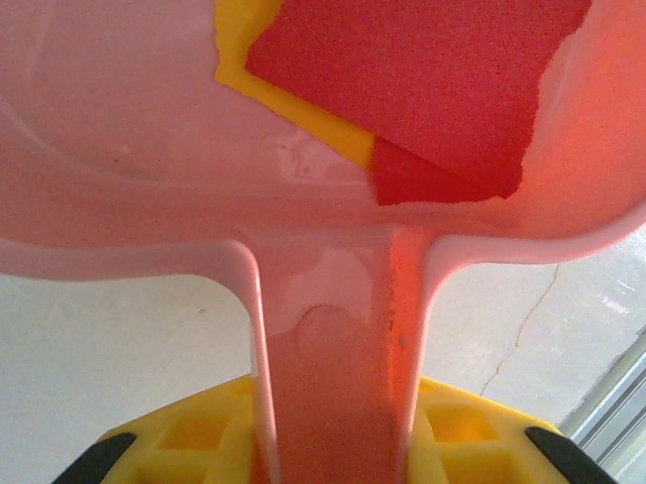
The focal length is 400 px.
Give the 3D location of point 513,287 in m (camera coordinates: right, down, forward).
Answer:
(0.069, 0.017, 0.143)

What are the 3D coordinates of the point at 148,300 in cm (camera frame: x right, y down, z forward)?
(-4.5, 1.5, 10.1)

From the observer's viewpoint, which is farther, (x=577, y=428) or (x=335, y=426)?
(x=577, y=428)

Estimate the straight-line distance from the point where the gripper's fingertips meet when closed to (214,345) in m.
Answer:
0.038

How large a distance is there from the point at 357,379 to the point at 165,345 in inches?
2.61

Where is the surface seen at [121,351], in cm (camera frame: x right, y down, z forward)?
(-5.4, 2.9, 10.5)

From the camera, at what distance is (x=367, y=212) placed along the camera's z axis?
0.074 m

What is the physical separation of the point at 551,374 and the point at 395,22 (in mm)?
167

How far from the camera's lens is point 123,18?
0.073 metres

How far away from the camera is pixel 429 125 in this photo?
81mm

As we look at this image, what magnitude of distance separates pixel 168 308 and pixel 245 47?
0.066m

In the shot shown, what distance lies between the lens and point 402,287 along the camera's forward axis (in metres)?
0.061

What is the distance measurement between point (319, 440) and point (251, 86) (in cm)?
6.7

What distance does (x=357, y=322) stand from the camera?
6.2cm

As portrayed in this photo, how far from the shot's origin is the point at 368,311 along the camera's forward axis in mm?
61

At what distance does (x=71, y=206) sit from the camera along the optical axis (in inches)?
2.63

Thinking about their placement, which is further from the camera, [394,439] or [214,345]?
[214,345]

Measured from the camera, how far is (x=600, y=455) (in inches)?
9.06

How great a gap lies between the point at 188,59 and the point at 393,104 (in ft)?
0.136

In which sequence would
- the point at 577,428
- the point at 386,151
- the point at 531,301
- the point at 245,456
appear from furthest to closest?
the point at 577,428 → the point at 531,301 → the point at 386,151 → the point at 245,456

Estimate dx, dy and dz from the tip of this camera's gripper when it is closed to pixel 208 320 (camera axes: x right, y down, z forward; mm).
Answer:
(-33, -13, 15)

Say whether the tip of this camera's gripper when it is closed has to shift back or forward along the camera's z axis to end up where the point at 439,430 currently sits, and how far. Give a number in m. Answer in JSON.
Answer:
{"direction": "back", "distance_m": 0.022}

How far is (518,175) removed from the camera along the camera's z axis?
0.273 feet

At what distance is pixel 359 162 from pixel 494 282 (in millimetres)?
82

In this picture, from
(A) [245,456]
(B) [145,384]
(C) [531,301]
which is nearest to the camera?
(A) [245,456]

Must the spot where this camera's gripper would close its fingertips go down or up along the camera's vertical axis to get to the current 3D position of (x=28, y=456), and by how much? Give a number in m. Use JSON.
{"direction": "down", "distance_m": 0.025}

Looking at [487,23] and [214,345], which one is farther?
[214,345]
